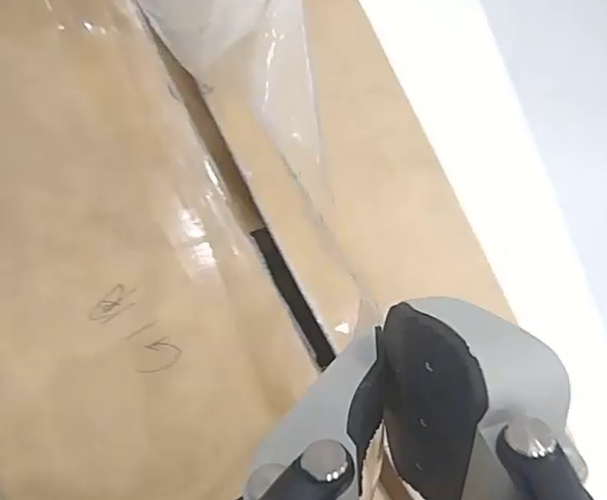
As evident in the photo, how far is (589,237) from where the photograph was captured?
142.9cm

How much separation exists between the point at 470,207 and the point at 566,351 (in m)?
0.187

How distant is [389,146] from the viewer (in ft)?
0.896

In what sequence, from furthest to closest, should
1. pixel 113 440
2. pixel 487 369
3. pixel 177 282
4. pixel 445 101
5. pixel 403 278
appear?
pixel 445 101 > pixel 403 278 > pixel 177 282 > pixel 113 440 > pixel 487 369

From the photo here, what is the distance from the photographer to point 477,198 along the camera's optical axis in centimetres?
50.5

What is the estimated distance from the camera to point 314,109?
259mm

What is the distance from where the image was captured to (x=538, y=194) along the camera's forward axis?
538mm

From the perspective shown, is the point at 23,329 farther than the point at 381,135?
No

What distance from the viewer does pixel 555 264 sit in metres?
0.513

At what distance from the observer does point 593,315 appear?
1.674ft

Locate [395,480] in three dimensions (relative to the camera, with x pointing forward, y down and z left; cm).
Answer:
(20.4, 10.2, -3.7)

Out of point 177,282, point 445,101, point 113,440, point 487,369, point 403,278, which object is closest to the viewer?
point 487,369

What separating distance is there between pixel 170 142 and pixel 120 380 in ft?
0.335

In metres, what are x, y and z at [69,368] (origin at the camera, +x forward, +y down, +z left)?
(0.190, 0.044, 0.086)

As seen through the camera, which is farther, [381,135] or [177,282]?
[381,135]

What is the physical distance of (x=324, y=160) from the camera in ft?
0.839

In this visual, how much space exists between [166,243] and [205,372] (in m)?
0.055

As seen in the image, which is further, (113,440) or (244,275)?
(244,275)

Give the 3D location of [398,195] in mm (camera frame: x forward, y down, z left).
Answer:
(264, -28, -47)

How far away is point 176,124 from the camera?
235 mm

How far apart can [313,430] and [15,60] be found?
20.2 cm

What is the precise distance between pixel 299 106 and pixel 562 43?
5.803 ft

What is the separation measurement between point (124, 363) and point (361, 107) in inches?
6.79
